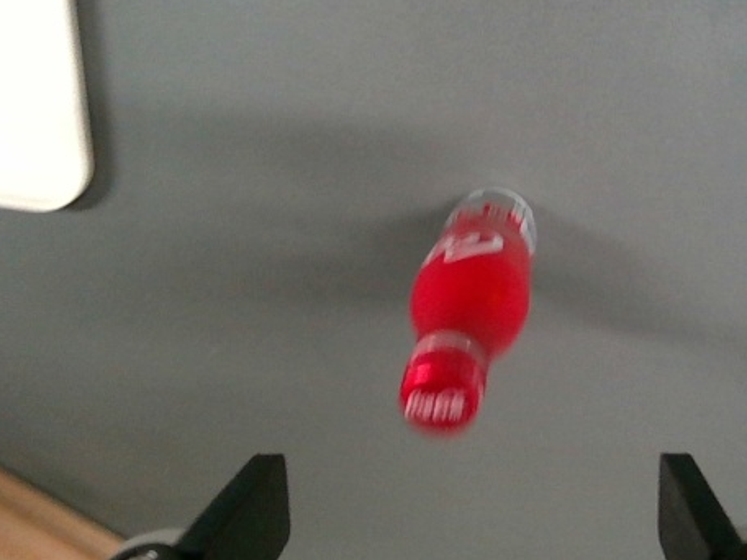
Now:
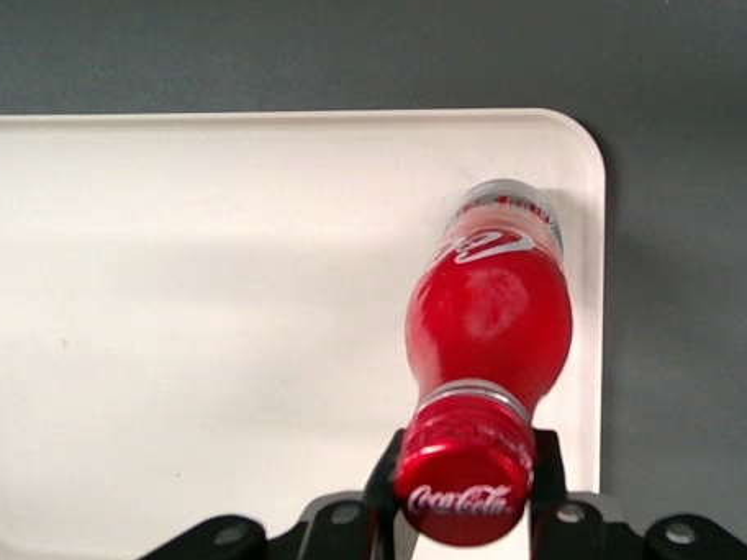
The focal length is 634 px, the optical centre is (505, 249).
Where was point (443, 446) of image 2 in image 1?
moved
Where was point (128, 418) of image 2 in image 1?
out of view
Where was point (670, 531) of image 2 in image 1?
on the gripper
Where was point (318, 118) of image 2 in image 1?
out of view
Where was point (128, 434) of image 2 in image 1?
out of view
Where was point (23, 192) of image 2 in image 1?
out of view
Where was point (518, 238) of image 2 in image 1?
moved
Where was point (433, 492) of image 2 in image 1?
moved
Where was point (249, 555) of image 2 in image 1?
on the gripper
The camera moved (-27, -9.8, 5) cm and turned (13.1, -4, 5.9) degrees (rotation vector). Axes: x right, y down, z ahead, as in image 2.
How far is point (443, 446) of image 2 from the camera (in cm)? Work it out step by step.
Match in image 1: it moved, so can't triangulate
Depth by eye ~ 11.3 cm
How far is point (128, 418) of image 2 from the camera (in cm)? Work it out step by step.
Match in image 1: out of view, so can't triangulate
Depth by eye ~ 35.8 cm
